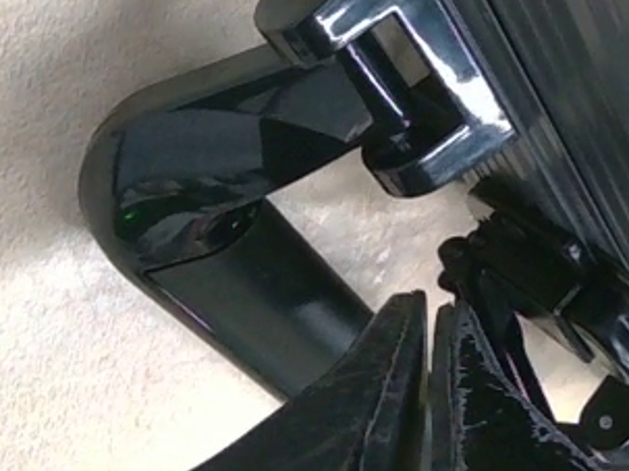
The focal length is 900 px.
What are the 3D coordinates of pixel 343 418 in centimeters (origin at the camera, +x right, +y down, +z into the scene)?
(0.3, 1.8, 9.4)

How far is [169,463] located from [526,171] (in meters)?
0.098

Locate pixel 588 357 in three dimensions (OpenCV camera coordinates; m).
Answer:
(0.047, 0.021, 0.151)

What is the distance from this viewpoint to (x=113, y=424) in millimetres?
180

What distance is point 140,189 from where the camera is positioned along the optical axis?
0.137m

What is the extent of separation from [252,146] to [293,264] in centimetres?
3.2

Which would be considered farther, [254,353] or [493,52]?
[254,353]

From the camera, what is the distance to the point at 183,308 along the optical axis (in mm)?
157

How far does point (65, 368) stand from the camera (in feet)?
0.556

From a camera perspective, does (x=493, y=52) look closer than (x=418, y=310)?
Yes

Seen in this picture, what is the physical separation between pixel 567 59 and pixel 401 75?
30 millimetres

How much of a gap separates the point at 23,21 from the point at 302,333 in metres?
0.067

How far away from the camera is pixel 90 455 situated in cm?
18.0

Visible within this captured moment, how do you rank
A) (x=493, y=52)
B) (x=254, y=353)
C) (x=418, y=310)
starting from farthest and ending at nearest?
1. (x=254, y=353)
2. (x=418, y=310)
3. (x=493, y=52)

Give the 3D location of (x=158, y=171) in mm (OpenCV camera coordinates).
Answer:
(-21, -9, 134)

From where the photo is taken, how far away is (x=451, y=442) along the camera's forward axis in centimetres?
8.6

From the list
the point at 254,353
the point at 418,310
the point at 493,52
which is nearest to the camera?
the point at 493,52

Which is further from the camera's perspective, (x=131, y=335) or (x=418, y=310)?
(x=131, y=335)

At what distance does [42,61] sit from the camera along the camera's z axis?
0.143 metres

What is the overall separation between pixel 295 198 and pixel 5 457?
0.068 meters

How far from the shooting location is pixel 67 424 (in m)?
0.175

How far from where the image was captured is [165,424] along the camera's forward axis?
185 mm

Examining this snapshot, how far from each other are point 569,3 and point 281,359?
3.84 inches
